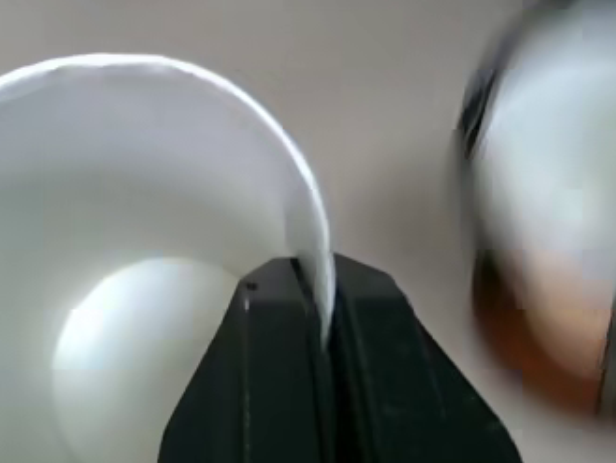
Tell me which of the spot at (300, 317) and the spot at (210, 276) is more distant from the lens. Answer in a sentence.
Given the spot at (300, 317) and the spot at (210, 276), the farther one from the lens is the spot at (210, 276).
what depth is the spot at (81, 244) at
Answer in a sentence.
The distance from the camera to the spot at (81, 244) comes out to 0.131 metres.
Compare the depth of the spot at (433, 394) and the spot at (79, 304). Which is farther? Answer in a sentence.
Of the spot at (433, 394) and the spot at (79, 304), the one sitting further away is the spot at (79, 304).
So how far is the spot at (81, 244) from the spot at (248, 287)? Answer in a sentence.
The straight-line distance between the spot at (81, 244) and the spot at (248, 287) is 0.062 metres.
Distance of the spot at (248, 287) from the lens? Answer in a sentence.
In camera coordinates, the spot at (248, 287) has a depth of 0.080 metres.
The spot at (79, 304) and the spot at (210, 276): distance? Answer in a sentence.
The distance from the spot at (79, 304) to the spot at (210, 276) is 0.027 metres.
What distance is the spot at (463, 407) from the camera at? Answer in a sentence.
Measured from the camera, the spot at (463, 407) is 0.067 metres away.
